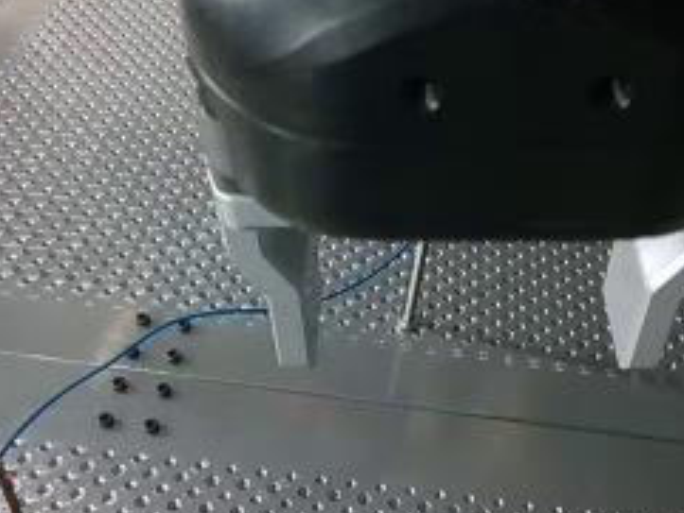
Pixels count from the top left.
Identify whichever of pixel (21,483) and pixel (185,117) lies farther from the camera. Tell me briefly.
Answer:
I'd go with pixel (185,117).
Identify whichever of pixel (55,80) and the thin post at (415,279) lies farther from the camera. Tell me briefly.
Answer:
I'd go with pixel (55,80).
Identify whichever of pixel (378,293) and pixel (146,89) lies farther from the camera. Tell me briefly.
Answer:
I'd go with pixel (146,89).
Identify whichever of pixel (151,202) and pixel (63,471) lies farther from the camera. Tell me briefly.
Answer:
I'd go with pixel (151,202).
